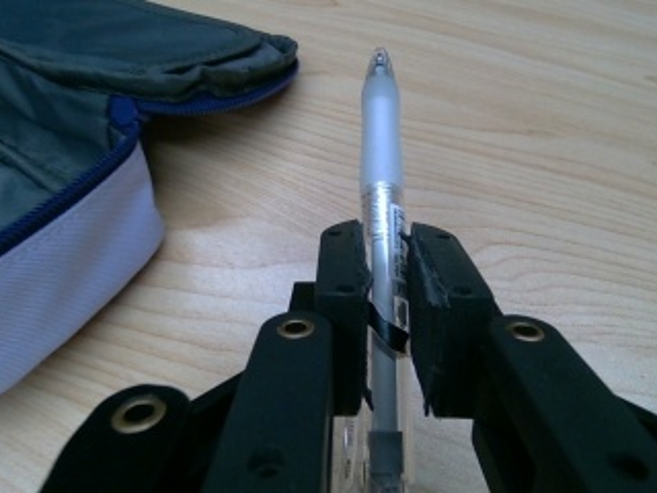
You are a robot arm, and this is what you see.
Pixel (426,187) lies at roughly 7.3 inches from the camera.
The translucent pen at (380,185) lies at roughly 4.2 inches from the camera.
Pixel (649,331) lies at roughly 5.8 inches from the camera.
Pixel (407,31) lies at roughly 9.6 inches from the camera.
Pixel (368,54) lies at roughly 9.2 inches from the camera.
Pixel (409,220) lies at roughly 7.0 inches from the camera.
